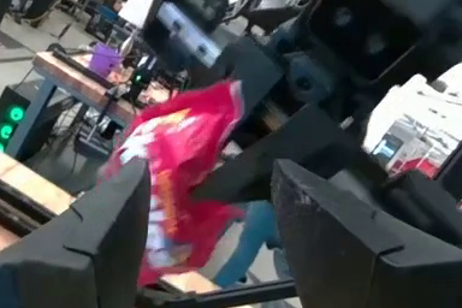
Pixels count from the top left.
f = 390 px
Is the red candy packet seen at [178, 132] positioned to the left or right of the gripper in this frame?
Left
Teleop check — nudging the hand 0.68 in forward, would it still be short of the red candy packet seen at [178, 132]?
Yes
